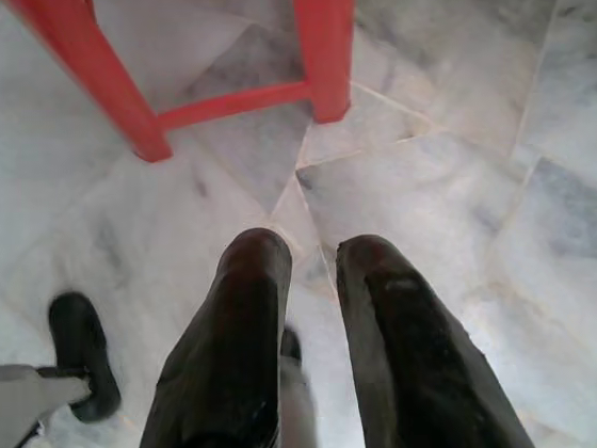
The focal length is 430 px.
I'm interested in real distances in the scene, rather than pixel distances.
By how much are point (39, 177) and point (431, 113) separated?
2.016 ft

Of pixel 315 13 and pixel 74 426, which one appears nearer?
pixel 315 13

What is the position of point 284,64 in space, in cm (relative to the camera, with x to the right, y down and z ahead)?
(-2.3, -24.9, 67.1)

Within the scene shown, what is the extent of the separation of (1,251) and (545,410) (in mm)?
855

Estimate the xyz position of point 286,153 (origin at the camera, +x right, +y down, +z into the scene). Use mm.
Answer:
(-20, -108, 661)

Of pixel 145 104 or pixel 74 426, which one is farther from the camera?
pixel 74 426

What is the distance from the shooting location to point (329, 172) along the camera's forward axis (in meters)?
0.659

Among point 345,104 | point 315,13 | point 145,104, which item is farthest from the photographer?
point 345,104

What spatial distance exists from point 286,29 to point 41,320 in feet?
1.923

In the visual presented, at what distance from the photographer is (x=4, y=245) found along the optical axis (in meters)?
0.652

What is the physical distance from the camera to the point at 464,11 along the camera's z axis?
0.681m

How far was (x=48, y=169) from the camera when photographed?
0.660 m

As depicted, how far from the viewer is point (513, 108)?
2.201ft

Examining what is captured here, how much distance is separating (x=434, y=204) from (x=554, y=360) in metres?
0.292

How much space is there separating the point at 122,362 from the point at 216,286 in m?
0.645

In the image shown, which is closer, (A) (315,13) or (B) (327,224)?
(A) (315,13)

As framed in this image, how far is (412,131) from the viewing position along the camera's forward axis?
0.666 metres

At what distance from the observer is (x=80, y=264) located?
64.9cm

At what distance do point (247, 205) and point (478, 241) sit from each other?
13.94 inches

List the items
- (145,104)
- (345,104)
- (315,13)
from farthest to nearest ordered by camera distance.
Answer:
(345,104)
(145,104)
(315,13)

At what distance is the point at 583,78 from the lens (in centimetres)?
67.6

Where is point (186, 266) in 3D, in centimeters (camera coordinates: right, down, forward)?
(-17.1, 6.4, 64.8)

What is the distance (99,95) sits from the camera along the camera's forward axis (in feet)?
1.510
